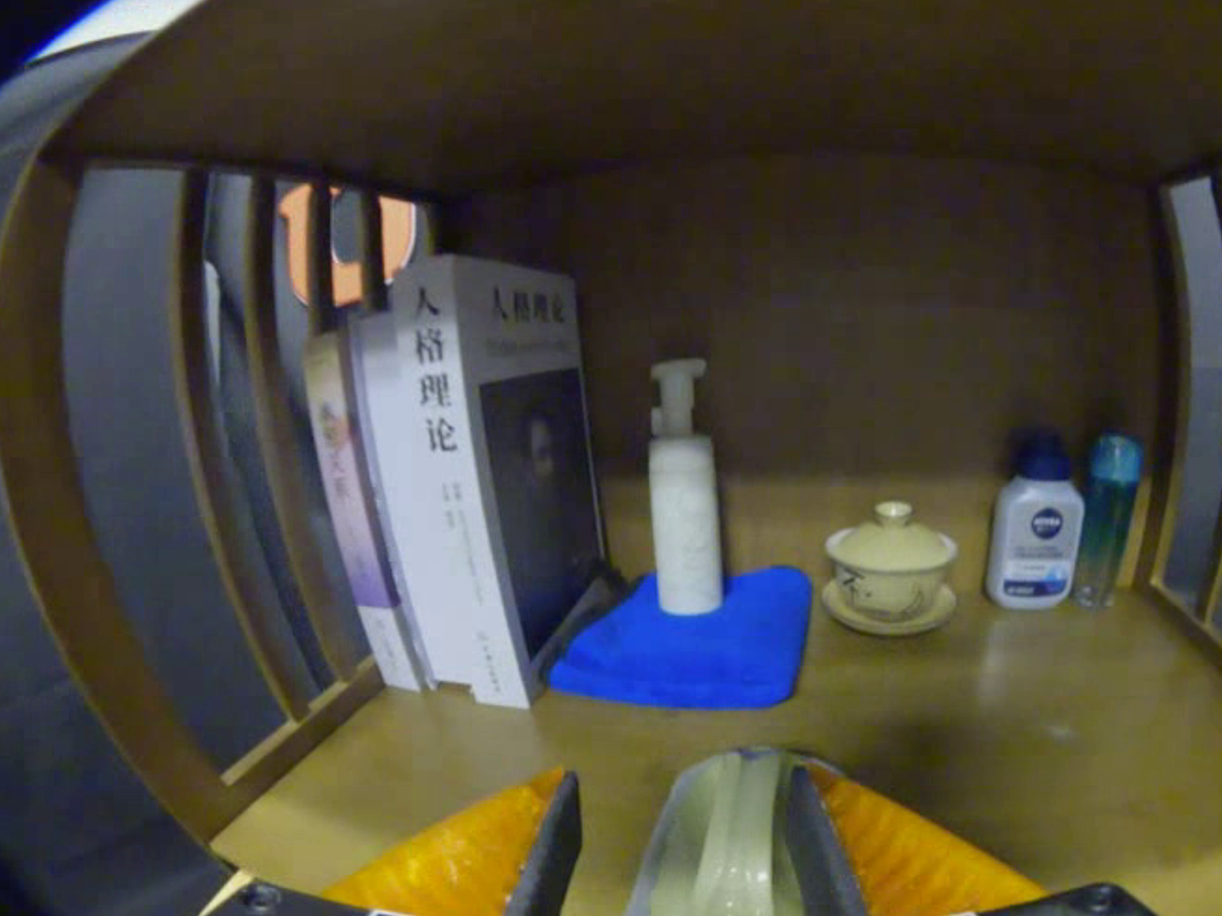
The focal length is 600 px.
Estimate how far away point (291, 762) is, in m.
0.244
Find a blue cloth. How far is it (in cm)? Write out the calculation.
Location: (659, 659)
Opposite edges: (575, 637), (806, 637)
Span in pixels = 806 - 575 = 231 px
Physical span ≈ 13.5 cm
Distance from the camera = focal length × physical span / span in pixels = 600 × 13.5 / 231 = 35.1 cm
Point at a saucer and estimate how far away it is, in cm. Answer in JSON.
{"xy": [834, 603], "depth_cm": 38.2}
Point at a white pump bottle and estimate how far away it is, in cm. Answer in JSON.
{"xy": [685, 525], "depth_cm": 38.9}
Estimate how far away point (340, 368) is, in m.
0.260
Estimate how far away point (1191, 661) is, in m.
0.274
